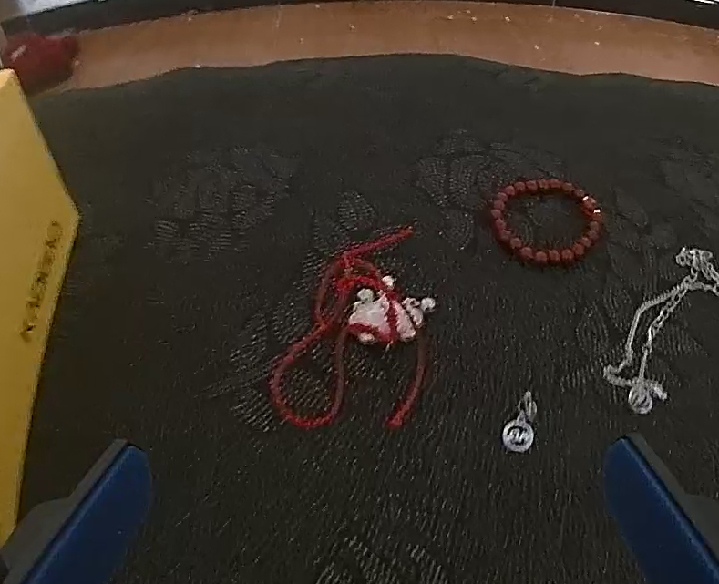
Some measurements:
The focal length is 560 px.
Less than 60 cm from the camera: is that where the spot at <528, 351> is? yes
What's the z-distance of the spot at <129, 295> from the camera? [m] Roughly 0.274 m.
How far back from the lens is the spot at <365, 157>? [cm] Looks like 33.2 cm.
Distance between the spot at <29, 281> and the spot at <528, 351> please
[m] Roughly 0.244 m.
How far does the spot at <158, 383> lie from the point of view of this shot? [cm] Somewhere near 24.4 cm.
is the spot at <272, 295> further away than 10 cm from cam yes
